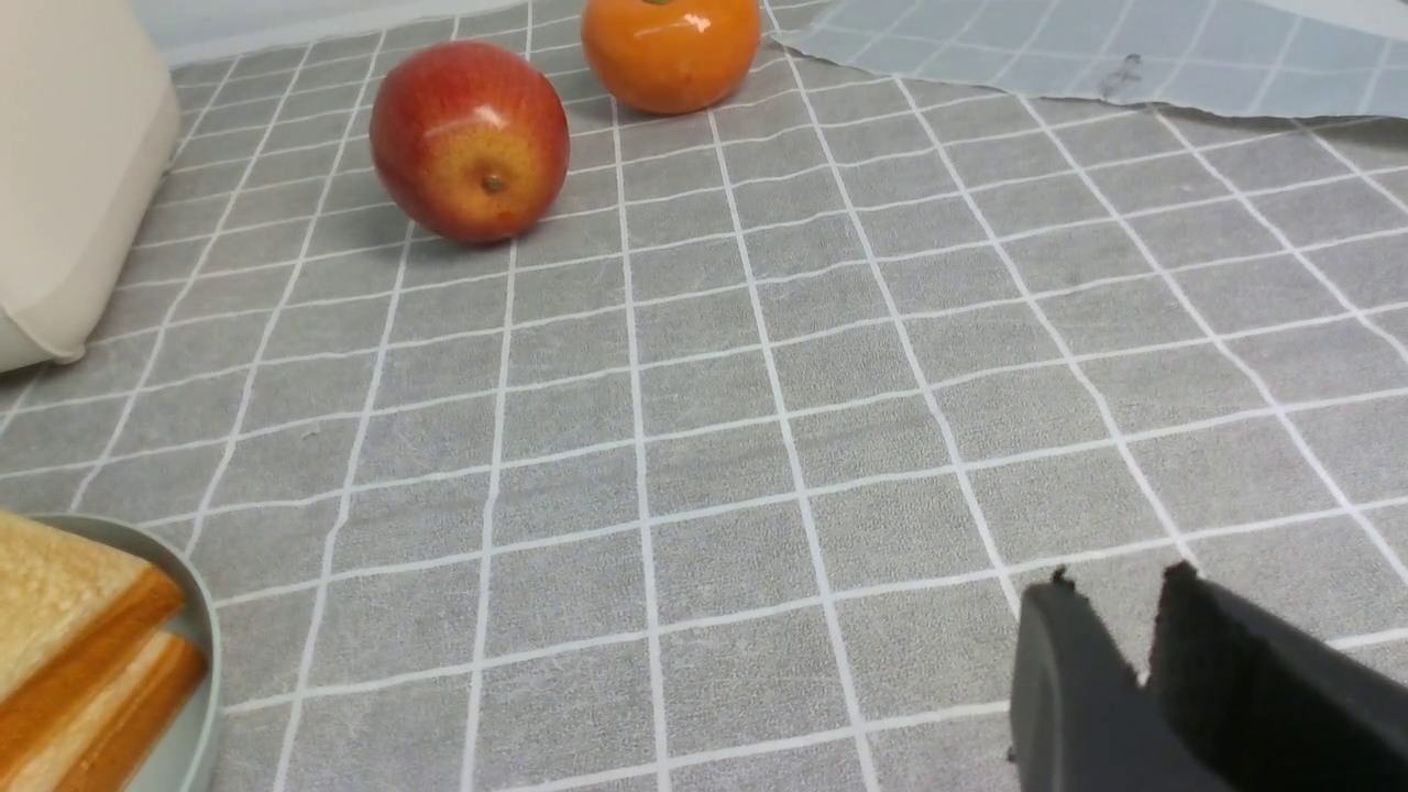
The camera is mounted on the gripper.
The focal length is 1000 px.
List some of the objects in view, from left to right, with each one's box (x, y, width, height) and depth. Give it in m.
toasted bread: [0, 513, 184, 277], 0.257 m
white plastic container: [0, 0, 179, 372], 0.416 m
toasted bread: [7, 632, 200, 160], 0.245 m
red apple: [370, 41, 200, 203], 0.384 m
orange persimmon: [581, 0, 181, 116], 0.468 m
light blue cloth: [778, 0, 630, 118], 0.457 m

